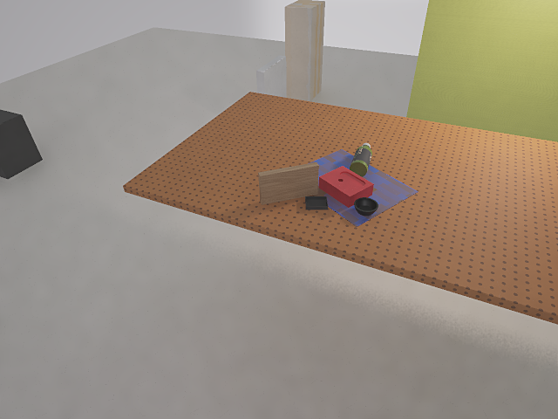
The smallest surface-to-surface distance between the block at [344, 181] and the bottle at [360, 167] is 2.0 centimetres.
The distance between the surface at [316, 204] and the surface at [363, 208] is 13.8 centimetres.
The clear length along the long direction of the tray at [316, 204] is 6.0 centimetres.
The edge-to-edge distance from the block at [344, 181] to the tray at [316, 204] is 2.3 centimetres.
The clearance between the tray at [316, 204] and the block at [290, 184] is 1.5 centimetres.
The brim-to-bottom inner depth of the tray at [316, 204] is 1.0 centimetres.
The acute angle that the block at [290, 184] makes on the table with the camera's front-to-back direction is 75 deg.
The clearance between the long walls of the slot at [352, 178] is 3.3 centimetres.
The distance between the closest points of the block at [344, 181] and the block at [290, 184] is 1.8 centimetres.
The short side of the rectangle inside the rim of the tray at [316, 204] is 4.5 centimetres.
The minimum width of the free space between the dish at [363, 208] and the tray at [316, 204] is 7.5 centimetres.
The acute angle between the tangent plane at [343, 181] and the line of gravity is 85 deg.
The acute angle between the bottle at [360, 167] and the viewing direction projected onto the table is 20 deg.
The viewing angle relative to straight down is 52 deg.
